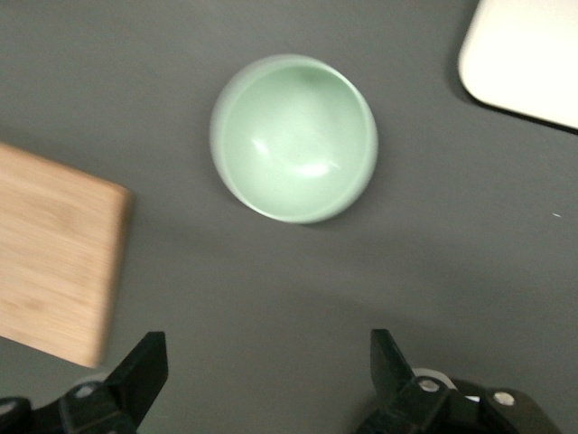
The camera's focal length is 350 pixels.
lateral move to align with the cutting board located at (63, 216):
left 0.24 meters
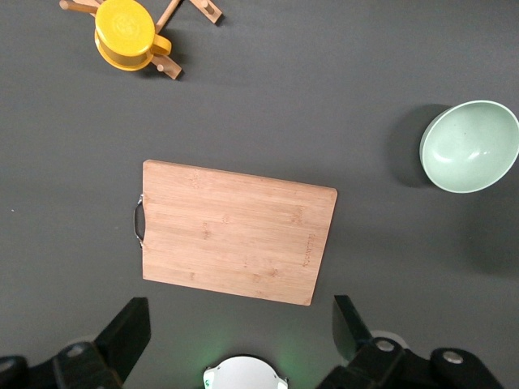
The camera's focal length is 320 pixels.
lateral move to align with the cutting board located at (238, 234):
left 0.03 meters
